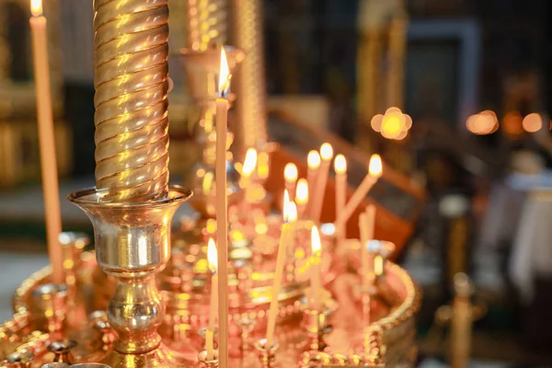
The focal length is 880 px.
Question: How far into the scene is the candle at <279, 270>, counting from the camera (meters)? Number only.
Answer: 0.620

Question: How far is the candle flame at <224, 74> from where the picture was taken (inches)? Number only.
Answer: 21.9

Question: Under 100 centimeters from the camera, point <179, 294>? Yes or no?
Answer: Yes

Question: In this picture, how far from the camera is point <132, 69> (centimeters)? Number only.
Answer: 58.7

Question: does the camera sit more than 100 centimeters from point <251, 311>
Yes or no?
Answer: No

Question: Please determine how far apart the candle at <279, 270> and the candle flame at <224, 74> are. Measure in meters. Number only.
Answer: 0.148

